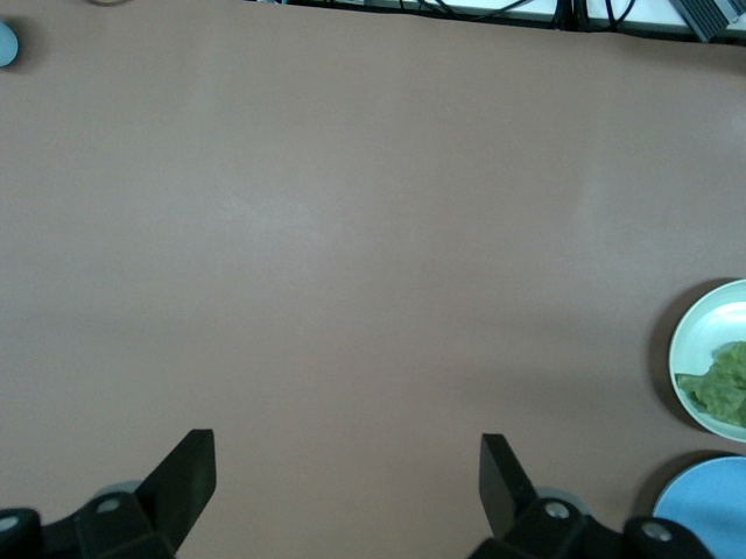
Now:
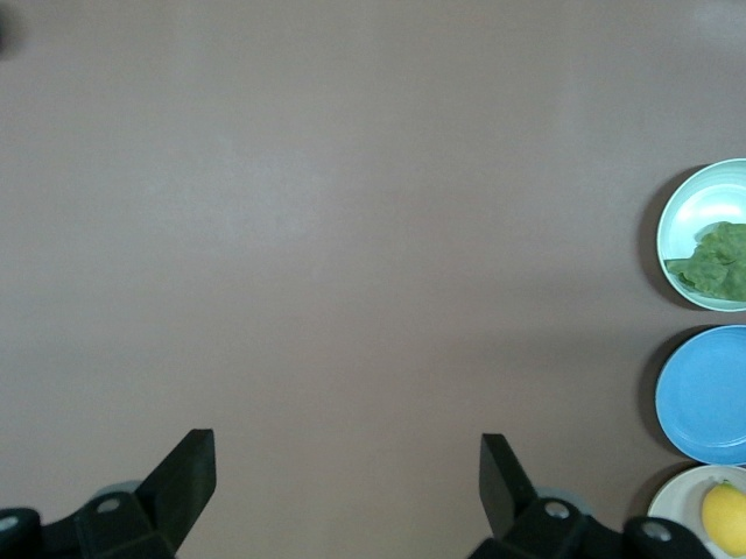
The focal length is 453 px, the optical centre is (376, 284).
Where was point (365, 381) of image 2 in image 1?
[337, 456]
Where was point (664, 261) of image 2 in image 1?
[676, 375]
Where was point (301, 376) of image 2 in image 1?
[269, 441]
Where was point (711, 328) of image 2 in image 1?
[725, 456]
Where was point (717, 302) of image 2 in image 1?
[730, 428]
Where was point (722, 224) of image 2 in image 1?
[742, 344]
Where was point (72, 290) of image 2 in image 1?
[45, 314]
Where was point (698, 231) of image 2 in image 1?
[716, 348]
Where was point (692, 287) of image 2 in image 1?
[704, 408]
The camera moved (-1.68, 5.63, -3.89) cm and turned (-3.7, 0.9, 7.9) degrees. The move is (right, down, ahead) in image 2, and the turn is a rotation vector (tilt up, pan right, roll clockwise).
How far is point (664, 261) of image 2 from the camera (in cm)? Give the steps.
In image 1: (676, 375)
Lens distortion: small
Without the rotation = (676, 375) rotated by (3.7, -0.9, -7.9) degrees = (671, 304)
Shift in y = 304 - 261 = 43 px
Pixels from centre = 304 - 284 = 20 px
Depth = (focal length * move down - pixels from centre * move ahead) / shift = (453 * 5.63 - 20 * (-3.89)) / 43 = (2550.39 - (-77.8)) / 43 = 2628.19 / 43 = 61.1 cm
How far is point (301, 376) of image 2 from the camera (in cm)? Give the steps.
In image 1: (269, 441)
Lens distortion: small
Without the rotation = (269, 441) rotated by (3.7, -0.9, -7.9) degrees = (284, 423)
Shift in y = 423 - 376 = 47 px
Pixels from centre = 423 - 284 = 139 px
Depth = (focal length * move down - pixels from centre * move ahead) / shift = (453 * 5.63 - 139 * (-3.89)) / 47 = (2550.39 - (-540.71)) / 47 = 3091.1 / 47 = 65.8 cm
